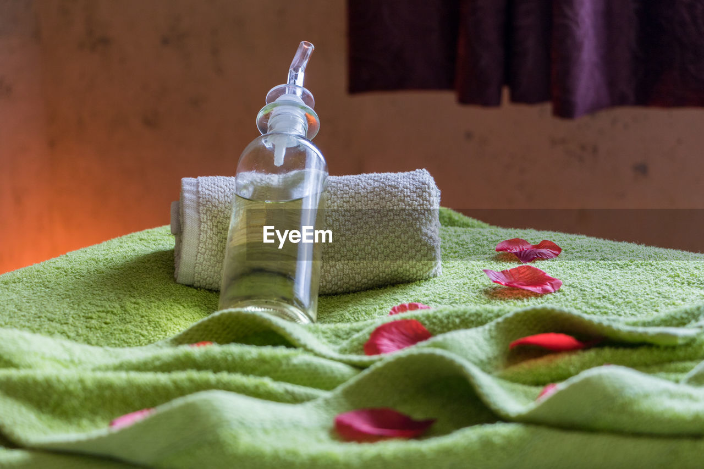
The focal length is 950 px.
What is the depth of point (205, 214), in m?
0.73
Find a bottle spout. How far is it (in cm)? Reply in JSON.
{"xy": [300, 63], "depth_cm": 74.3}
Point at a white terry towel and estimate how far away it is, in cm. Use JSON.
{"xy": [352, 215], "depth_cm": 74.1}
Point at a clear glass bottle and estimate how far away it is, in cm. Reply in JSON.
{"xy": [278, 206], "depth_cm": 69.8}
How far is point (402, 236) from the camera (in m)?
0.74
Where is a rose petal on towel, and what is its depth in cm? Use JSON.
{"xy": [378, 424], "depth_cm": 48.8}
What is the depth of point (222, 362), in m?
0.53
